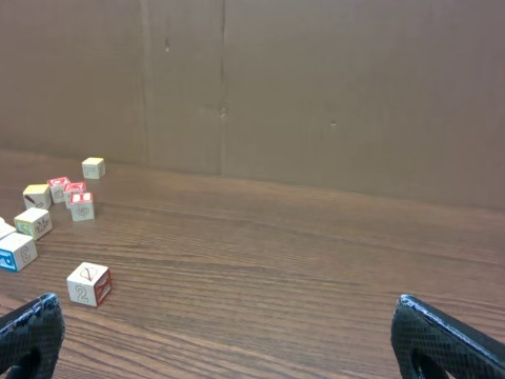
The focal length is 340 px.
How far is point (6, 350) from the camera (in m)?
0.072
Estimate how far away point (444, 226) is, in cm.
50.3
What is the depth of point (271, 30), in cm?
52.6
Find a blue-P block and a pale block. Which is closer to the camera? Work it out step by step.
Blue-P block: pixel (4, 258), depth ≈ 38.2 cm
Pale block: pixel (88, 280), depth ≈ 33.5 cm
Comparison: 33.5 < 38.2
Closer: pale block
